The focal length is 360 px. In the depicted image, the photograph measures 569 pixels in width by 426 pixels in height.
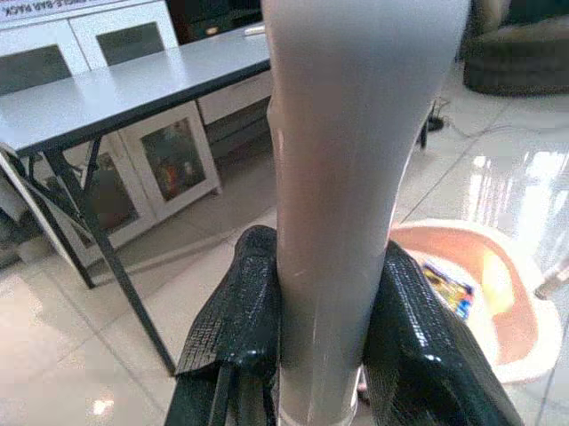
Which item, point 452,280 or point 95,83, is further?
point 95,83

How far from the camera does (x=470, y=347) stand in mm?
60

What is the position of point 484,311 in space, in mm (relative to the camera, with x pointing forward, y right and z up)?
(468, 256, -127)

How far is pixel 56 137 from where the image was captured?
1.850 ft

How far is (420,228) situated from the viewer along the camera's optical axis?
0.52 metres

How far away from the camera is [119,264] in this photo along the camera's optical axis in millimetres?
733

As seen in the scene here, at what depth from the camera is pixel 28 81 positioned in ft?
3.29

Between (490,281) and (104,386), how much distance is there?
3.001 feet

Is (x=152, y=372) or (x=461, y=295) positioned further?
(x=152, y=372)

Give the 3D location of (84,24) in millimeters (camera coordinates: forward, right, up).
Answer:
(1053, -592, 554)

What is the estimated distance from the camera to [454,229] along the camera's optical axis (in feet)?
1.64

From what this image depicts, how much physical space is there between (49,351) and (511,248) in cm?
116.6

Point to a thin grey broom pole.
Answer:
(342, 195)

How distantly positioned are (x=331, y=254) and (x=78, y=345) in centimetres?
119.4

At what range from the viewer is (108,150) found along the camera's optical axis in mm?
1202

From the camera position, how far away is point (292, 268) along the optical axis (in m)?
0.07

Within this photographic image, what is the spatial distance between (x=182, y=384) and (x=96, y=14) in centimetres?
130.3

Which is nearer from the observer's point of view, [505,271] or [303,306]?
[303,306]
